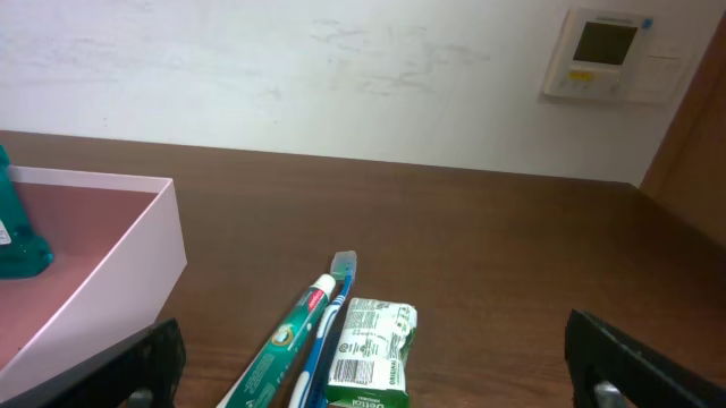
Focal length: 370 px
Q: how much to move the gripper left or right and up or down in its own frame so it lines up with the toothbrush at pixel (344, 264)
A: Left 17 mm, then down 135 mm
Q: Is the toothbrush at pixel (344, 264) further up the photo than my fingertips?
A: Yes
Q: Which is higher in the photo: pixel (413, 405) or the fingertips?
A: The fingertips
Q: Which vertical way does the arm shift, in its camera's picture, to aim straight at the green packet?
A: Down
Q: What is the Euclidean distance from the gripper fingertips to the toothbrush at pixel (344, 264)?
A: 269 mm
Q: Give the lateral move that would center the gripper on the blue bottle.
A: Left 284 mm
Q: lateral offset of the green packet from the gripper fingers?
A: Right 4 mm
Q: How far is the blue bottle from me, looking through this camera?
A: 310 mm
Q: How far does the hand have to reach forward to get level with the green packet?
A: 98 mm
